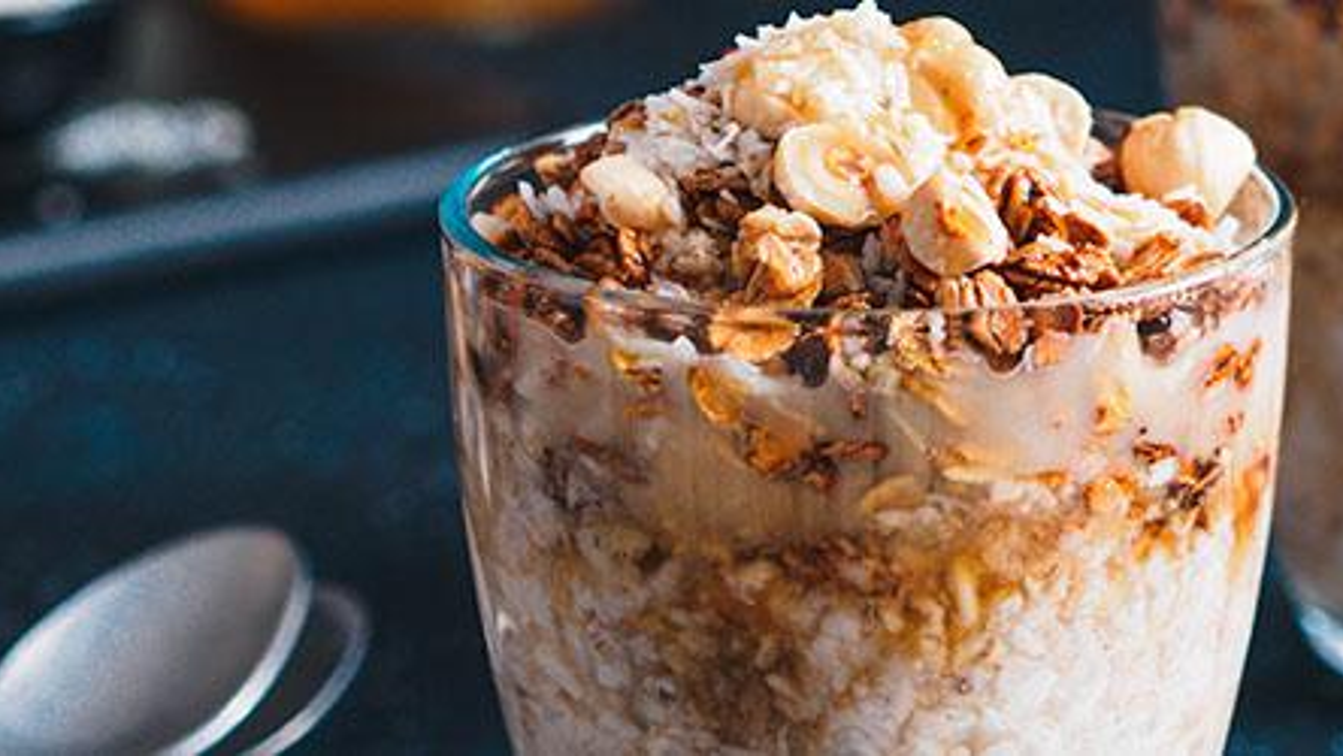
Query: dist the glass rim near column 648, row 300 to the chopped nut near column 1187, row 155? Roughly is fine.
Result: around 0.06 m
Query: Ignoring perspective, which is bigger, the glass rim near column 648, row 300 or the chopped nut near column 1187, row 155?
Result: the glass rim
Query: The chopped nut near column 1187, row 155 — depth? Roughly is fine.
Result: around 0.47 m
